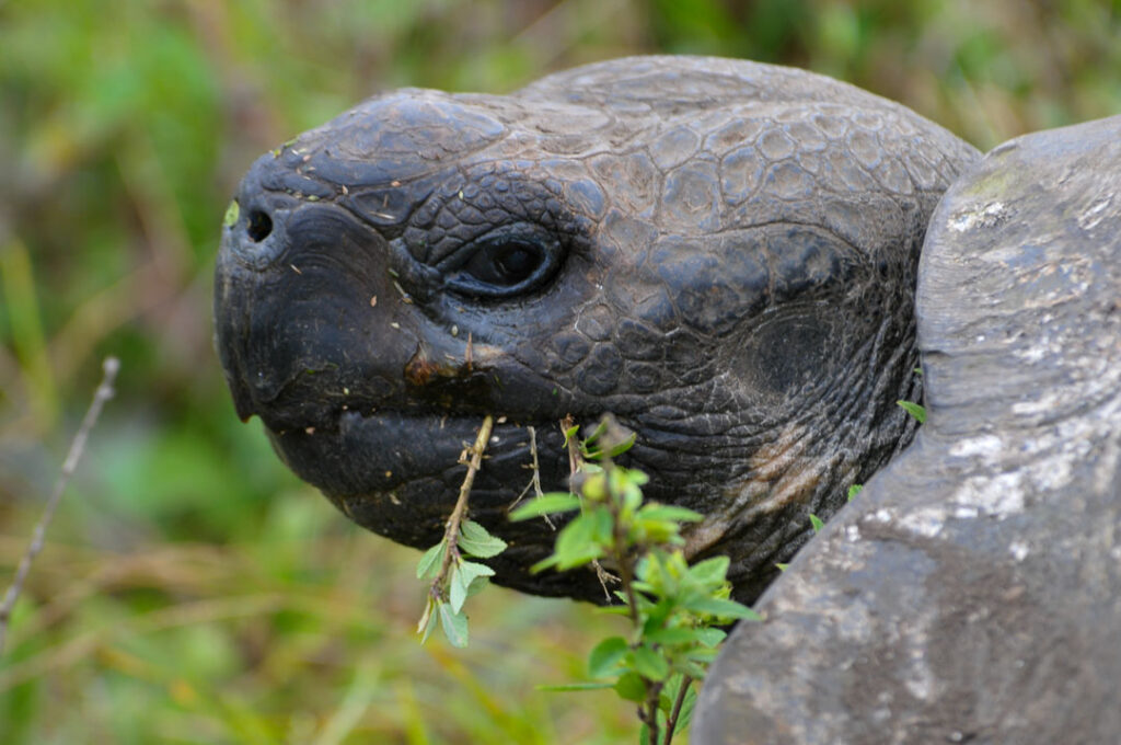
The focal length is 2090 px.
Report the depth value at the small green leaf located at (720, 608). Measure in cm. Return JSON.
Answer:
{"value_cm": 43.7}
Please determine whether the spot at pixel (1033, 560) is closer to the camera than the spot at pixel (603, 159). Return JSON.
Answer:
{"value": true}
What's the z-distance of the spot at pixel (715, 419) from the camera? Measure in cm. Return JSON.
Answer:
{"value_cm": 53.5}
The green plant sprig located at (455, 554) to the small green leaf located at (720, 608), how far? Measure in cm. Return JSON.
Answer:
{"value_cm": 8.4}
